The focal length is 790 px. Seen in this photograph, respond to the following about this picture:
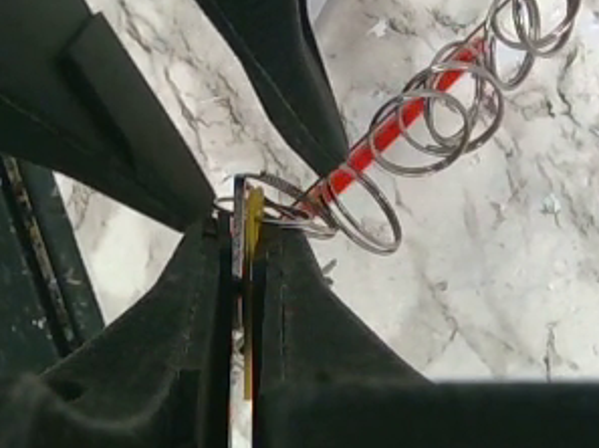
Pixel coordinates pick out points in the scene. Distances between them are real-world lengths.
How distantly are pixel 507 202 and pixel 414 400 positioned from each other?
30.3 cm

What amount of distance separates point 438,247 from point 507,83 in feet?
0.241

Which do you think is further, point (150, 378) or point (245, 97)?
point (245, 97)

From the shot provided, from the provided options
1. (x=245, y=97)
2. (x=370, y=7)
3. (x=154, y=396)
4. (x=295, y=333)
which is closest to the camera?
(x=154, y=396)

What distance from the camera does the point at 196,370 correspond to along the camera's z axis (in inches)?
3.17

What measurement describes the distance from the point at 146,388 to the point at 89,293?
33.2 centimetres

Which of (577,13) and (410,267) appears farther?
(410,267)

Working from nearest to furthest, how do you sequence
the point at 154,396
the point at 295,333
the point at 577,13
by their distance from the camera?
1. the point at 154,396
2. the point at 295,333
3. the point at 577,13

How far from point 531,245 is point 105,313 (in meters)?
0.201

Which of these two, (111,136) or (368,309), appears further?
(368,309)

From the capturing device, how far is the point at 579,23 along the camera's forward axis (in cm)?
30.8

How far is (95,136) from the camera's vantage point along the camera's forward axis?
5.15 inches

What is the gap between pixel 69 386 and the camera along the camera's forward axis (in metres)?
0.072

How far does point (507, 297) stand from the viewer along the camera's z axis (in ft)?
1.087

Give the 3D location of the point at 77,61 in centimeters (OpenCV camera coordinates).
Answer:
(-3.8, -2.8, 13.2)

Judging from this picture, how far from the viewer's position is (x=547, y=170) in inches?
12.58

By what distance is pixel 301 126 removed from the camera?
0.138m

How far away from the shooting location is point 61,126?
0.398ft

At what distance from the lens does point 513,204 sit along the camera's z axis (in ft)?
1.067

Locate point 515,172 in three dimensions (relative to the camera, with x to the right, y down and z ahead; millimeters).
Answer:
(88, -21, 323)

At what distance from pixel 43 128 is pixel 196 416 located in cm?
6.8

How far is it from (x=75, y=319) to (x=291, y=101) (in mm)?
297

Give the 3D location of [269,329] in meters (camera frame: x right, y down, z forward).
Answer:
(-0.004, 0.012, 0.093)
